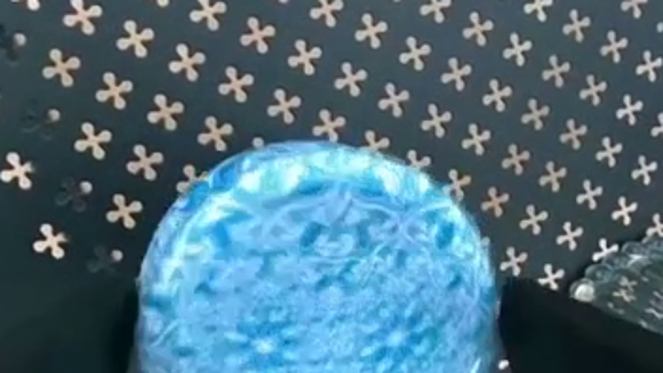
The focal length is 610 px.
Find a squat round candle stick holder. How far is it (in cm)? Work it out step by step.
Position in the image: (317, 328)
Edges: (140, 325), (494, 325)
Size in pixels = 494 − 140 = 354 px
True size ≈ 6.0 cm
Distance = focal length × true size ÷ size in pixels = 610 × 6.0 ÷ 354 = 10.3 cm
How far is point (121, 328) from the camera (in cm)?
9.6
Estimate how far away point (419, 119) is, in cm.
14.0
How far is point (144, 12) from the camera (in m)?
0.124
